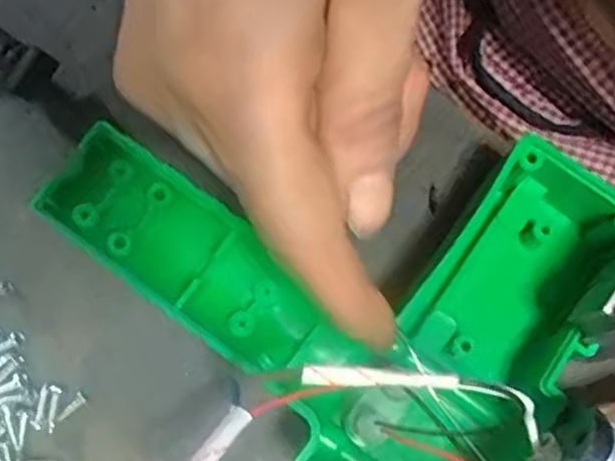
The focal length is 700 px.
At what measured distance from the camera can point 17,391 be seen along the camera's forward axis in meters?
0.206

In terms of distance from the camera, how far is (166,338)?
8.42 inches

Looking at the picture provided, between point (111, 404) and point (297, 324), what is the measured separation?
6.4 cm

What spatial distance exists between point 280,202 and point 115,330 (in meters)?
0.096

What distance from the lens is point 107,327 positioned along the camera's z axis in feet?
0.706

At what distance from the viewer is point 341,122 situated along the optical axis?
15.4 centimetres

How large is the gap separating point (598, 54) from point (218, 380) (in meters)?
0.199

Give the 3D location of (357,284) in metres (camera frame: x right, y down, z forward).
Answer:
(0.011, 0.013, 0.164)

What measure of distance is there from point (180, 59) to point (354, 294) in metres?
0.067

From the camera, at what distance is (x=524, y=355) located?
21.5 cm

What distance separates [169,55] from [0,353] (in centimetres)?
12.5

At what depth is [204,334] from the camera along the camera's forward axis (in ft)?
0.614

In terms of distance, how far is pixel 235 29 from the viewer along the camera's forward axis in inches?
5.07

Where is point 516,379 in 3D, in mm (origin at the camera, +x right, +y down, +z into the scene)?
(62, 45, 212)

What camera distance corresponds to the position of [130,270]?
0.615ft

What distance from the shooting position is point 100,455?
8.03 inches

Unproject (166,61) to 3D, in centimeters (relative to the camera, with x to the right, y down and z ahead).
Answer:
(-2.7, -3.2, 13.5)
